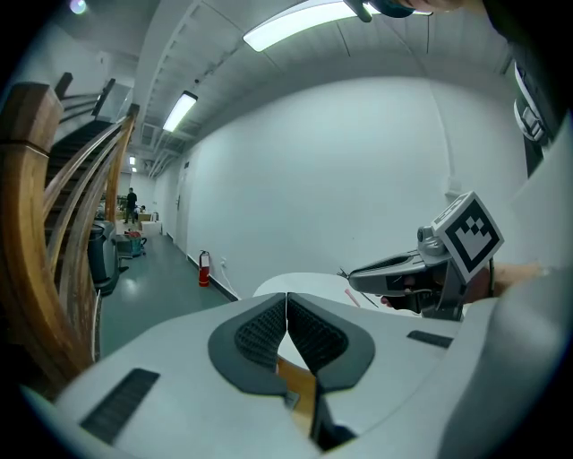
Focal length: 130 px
[request] closer one? the spot at pixel (197,163) / the spot at pixel (218,164)
[reply] The spot at pixel (218,164).
[request] From the camera, how far is the spot at pixel (310,117)?
[reply] Roughly 89.7 centimeters.
[request] For this photo, is the spot at pixel (290,176) or the spot at pixel (168,258) closer to the camera?
[reply] The spot at pixel (290,176).
[request] Give me the range from the camera to the spot at pixel (307,350).
[reply] Roughly 7.5 centimeters.
